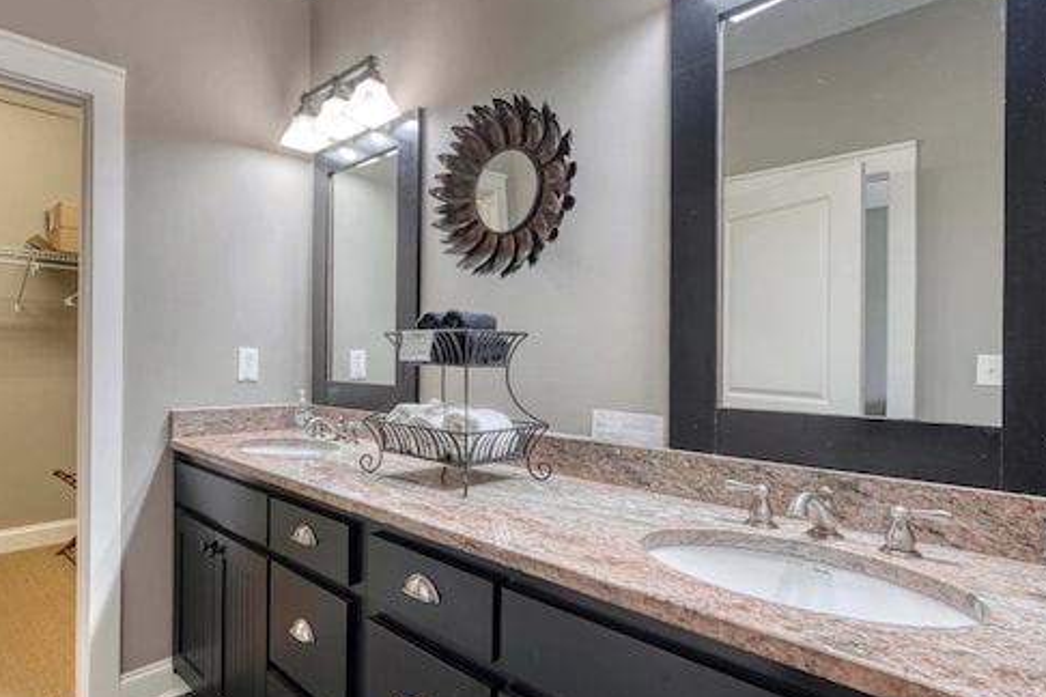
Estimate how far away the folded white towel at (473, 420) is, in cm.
134.5
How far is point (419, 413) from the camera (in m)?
1.422
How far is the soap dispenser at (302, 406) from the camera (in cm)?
225.4
